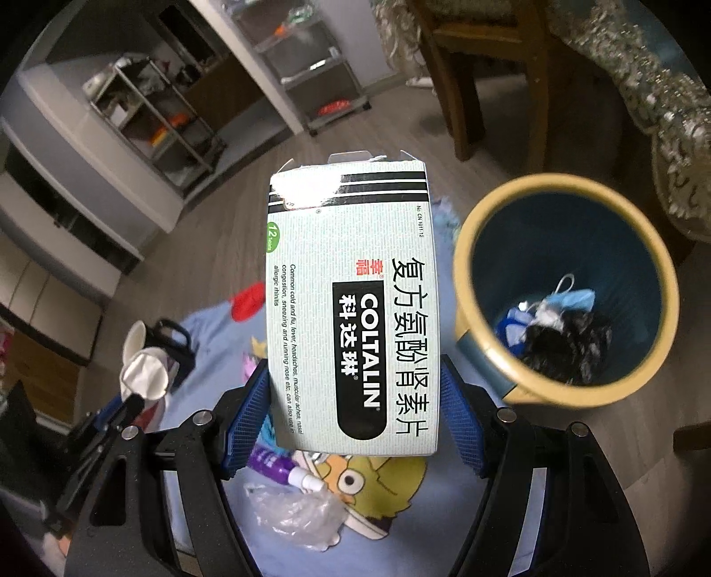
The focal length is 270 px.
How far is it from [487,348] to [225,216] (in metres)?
1.30

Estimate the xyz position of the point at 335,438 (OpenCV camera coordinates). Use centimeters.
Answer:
(-0.9, 6.0, 10.2)

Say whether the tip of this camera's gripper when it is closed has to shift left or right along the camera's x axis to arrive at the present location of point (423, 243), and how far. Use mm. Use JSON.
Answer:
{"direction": "right", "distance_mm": 25}

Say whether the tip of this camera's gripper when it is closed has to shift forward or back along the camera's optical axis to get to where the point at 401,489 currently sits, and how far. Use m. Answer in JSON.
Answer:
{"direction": "forward", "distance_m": 0.066}

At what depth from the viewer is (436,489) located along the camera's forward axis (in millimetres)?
183

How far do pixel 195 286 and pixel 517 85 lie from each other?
65.90 inches

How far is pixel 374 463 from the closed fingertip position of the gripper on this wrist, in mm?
152

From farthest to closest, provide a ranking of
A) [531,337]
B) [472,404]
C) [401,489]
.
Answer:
[531,337], [401,489], [472,404]

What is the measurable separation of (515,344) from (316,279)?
0.38 metres

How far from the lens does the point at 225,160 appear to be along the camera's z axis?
179.6 cm

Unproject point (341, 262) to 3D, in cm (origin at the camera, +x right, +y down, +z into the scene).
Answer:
(-0.6, -1.2, 10.7)

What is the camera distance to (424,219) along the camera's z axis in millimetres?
105

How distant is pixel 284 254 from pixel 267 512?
276 millimetres

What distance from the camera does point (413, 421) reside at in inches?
3.86

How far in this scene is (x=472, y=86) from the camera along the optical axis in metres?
0.55

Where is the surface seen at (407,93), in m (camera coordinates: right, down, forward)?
(0.254, -0.997, 1.085)

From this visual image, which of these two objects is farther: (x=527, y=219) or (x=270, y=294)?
(x=527, y=219)

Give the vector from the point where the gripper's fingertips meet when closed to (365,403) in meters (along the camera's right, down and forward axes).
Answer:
(0.002, 0.006, -0.028)

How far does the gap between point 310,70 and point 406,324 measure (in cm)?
134.9

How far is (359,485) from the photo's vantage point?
210 millimetres

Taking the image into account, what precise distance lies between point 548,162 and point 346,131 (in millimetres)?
955

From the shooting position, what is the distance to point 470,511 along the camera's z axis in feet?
0.52

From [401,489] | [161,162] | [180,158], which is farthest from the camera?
[180,158]

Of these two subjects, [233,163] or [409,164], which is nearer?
[409,164]

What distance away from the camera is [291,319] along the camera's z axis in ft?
0.35

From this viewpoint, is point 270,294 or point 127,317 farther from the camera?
point 127,317

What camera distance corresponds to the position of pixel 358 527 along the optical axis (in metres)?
0.19
